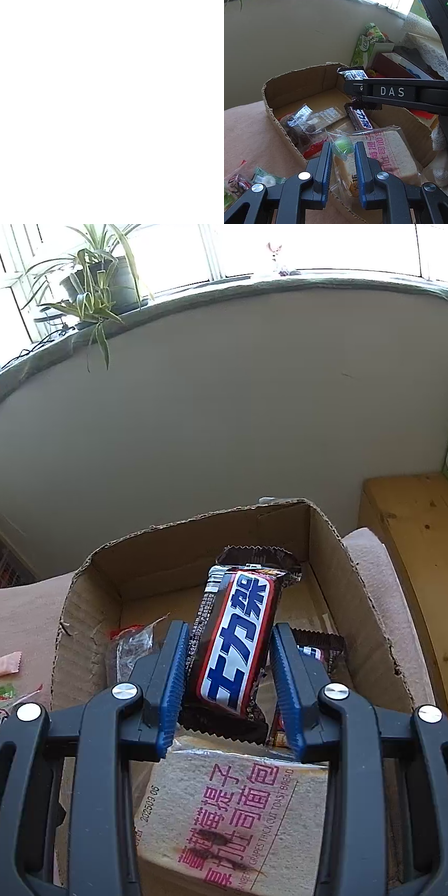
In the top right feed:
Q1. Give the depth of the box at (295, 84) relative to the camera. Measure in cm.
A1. 25.7 centimeters.

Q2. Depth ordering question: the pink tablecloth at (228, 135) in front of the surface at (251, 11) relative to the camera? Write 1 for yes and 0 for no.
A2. 1

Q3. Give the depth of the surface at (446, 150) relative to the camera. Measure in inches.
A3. 4.4 inches.

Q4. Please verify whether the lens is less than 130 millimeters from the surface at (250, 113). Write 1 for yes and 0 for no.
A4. 0

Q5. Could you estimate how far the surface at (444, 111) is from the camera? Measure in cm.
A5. 7.7 centimeters.

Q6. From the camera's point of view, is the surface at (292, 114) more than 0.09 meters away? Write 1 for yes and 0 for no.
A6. 1

